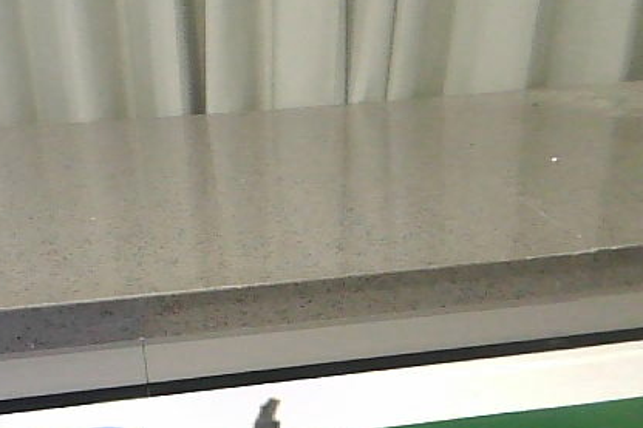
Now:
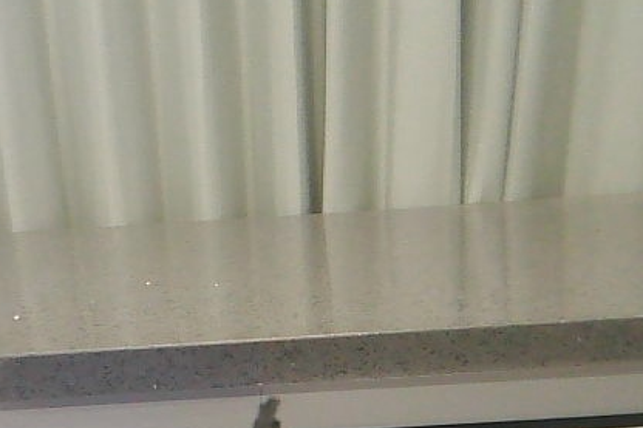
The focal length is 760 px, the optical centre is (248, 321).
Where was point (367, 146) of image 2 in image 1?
[249, 42]
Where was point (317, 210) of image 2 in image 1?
[200, 110]
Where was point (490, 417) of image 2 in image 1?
[364, 356]
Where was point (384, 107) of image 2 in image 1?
[266, 1]
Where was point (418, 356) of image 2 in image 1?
[296, 304]
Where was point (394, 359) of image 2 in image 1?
[274, 308]
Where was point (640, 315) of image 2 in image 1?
[502, 260]
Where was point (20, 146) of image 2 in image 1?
out of view
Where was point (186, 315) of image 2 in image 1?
[62, 262]
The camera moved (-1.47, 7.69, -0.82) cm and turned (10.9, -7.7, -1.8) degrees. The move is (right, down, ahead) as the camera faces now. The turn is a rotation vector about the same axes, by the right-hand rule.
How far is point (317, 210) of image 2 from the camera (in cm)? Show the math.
In image 1: (200, 110)
Lens distortion: small
With the camera's turn undone = (200, 110) rotated by (-10.9, 7.7, 1.8) degrees = (307, 260)
Disparity in y = 260 − 210 = 50 px
Pixels from centre = 260 − 321 = -61 px
Depth = (focal length × move down − pixels from centre × move ahead) / disparity = (760 × 7.69 − (-61) × (-0.82)) / 50 = (5844.4 − 50.02) / 50 = 5794.38 / 50 = 115.9 cm
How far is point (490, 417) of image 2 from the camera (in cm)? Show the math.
In image 1: (364, 356)
Lens distortion: small
With the camera's turn undone = (364, 356) rotated by (-10.9, 7.7, 1.8) degrees = (473, 513)
Disparity in y = 513 − 417 = 96 px
Pixels from centre = 513 − 321 = 192 px
Depth = (focal length × move down − pixels from centre × move ahead) / disparity = (760 × 7.69 − 192 × (-0.82)) / 96 = (5844.4 − (-157.44)) / 96 = 6001.84 / 96 = 62.5 cm
